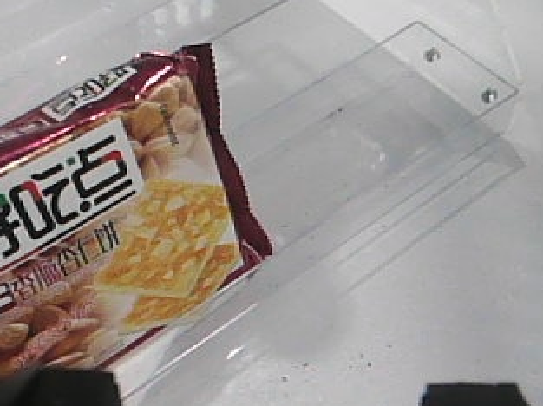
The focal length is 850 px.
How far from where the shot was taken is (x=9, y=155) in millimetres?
312

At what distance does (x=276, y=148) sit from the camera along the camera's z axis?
1.599 feet

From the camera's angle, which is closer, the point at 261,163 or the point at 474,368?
the point at 474,368

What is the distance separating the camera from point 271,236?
447 millimetres

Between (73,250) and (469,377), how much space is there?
0.625ft

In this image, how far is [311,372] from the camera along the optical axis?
1.301 ft

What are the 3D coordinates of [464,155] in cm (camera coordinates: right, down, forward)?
(10.9, -2.7, 48.3)

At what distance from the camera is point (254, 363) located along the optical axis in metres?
0.399

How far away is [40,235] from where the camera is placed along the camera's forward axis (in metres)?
0.325

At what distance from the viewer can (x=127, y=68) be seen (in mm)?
344

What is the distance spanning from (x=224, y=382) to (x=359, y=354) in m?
0.066

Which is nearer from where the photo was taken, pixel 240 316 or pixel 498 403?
pixel 498 403

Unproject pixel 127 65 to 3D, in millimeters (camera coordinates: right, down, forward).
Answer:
(-58, -56, 349)

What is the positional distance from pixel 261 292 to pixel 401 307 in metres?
0.070

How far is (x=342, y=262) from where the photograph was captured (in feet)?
1.433

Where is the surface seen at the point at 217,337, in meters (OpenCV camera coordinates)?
(-0.026, 0.065, 0.409)

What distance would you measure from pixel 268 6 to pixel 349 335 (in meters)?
0.162

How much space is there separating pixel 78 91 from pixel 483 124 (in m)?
0.254

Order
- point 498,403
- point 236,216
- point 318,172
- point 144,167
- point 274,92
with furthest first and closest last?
point 274,92, point 318,172, point 236,216, point 144,167, point 498,403

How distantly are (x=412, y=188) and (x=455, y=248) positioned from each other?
0.148 ft

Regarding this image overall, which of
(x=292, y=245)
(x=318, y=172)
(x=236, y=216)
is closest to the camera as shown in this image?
(x=236, y=216)

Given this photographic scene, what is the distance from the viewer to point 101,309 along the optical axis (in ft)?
1.169

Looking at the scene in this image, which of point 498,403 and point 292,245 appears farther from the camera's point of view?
point 292,245
